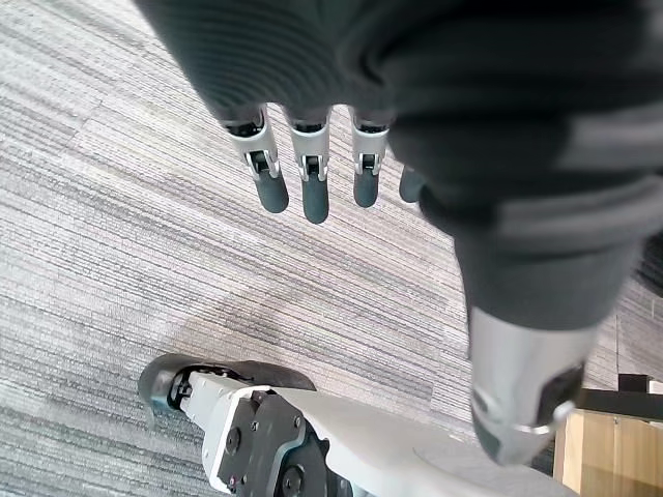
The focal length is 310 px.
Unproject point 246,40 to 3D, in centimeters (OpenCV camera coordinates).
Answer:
(-1.9, -4.4, 6.4)

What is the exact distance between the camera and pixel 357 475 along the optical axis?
9.5cm

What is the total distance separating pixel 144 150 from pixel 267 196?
329 millimetres

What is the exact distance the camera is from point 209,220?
400mm

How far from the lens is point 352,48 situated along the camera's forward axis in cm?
5.4

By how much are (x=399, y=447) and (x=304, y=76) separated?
114mm

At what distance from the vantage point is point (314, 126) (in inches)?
4.66

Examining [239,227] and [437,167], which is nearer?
[437,167]

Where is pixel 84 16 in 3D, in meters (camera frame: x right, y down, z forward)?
(-0.335, -0.314, 0.402)

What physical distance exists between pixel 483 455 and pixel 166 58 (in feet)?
1.80

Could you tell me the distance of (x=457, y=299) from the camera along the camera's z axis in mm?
499

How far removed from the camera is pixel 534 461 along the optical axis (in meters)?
0.44

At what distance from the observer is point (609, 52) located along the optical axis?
3.5 cm

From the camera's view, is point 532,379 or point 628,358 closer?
point 532,379

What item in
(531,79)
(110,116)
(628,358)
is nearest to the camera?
(531,79)

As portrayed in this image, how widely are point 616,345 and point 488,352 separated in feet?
2.41

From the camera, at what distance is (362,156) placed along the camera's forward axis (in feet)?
0.50

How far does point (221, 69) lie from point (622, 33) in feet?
0.24

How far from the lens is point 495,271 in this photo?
56 millimetres

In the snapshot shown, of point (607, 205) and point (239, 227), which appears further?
point (239, 227)

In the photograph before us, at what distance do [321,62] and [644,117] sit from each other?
0.06m

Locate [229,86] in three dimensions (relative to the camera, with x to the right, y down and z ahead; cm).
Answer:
(-2.8, -4.3, 7.9)

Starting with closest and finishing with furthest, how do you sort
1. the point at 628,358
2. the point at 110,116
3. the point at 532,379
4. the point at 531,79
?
1. the point at 531,79
2. the point at 532,379
3. the point at 110,116
4. the point at 628,358
